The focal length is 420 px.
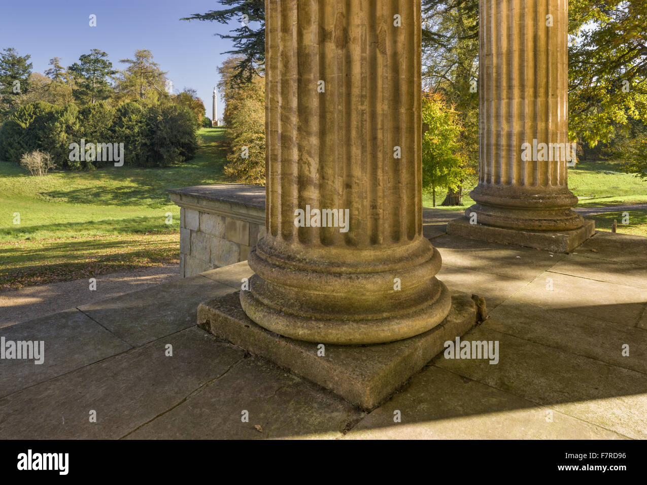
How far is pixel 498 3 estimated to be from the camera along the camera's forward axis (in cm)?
638

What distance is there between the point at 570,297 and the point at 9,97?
231ft

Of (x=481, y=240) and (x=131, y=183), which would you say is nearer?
(x=481, y=240)

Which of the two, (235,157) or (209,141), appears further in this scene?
(209,141)

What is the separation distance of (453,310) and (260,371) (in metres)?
1.71

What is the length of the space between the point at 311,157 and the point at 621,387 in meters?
2.51

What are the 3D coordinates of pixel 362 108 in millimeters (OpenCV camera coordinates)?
(264, -902, 2851)

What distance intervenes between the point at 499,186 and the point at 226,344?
5.38 m

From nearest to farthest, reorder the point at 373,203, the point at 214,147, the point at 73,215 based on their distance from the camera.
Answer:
the point at 373,203 < the point at 73,215 < the point at 214,147

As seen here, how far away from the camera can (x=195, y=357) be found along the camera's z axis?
3.09 meters

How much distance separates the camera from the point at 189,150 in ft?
164

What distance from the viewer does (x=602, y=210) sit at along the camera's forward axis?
976 inches

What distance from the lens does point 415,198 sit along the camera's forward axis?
318 centimetres

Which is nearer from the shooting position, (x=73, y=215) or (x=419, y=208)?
(x=419, y=208)

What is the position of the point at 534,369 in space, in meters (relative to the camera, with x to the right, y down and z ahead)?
(1.45, 0.88, 2.92)

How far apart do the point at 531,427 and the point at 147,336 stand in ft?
9.23

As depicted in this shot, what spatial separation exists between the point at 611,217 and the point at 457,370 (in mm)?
22118

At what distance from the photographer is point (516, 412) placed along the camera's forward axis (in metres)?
2.45

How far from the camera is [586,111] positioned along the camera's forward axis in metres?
15.3

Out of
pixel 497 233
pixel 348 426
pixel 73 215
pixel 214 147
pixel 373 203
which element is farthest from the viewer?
pixel 214 147

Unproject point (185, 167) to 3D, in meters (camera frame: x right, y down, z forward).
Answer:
(-15.29, -8.29, 46.72)

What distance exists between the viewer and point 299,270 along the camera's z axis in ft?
9.80

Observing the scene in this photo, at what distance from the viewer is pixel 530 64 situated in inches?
250
